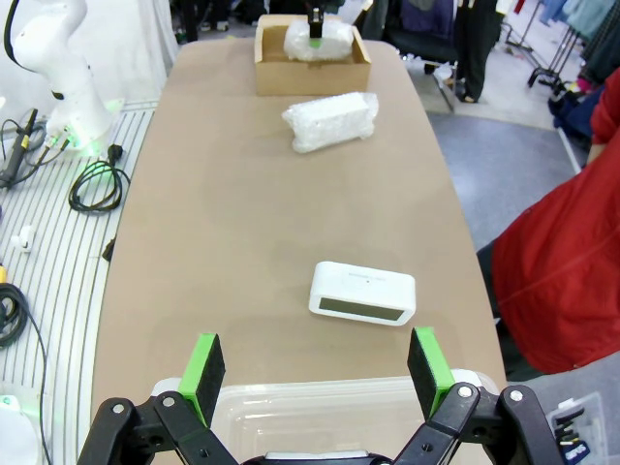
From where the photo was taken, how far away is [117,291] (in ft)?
1.565

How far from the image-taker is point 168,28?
1.849 meters

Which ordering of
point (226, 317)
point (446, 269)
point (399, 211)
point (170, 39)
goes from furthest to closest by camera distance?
point (170, 39), point (399, 211), point (446, 269), point (226, 317)

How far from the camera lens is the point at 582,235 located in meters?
0.443

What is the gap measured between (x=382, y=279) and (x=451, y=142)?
1884 mm

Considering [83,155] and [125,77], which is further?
[125,77]

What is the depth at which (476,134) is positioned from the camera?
2.095 m

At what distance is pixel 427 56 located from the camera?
1892 mm

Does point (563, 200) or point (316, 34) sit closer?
point (563, 200)

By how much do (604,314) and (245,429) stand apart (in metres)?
0.562

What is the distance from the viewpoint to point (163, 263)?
0.507m

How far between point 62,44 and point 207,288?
643 mm

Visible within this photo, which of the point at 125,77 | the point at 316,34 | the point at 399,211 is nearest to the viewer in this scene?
the point at 399,211

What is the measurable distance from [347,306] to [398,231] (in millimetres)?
186

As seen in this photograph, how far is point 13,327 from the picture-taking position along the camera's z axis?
0.533 metres

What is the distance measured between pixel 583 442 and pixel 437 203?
159.6 cm

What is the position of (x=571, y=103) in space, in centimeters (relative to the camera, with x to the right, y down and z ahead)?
(217.5, -114.4, 219.6)

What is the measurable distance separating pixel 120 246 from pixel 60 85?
49.1cm

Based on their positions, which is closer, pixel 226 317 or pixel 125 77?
pixel 226 317

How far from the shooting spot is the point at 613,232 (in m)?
0.382

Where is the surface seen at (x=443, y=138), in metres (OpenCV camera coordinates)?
(0.829, -0.638, 2.031)

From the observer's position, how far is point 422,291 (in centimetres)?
51.1

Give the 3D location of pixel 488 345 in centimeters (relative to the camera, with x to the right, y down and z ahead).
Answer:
(26.9, 15.9, 46.9)
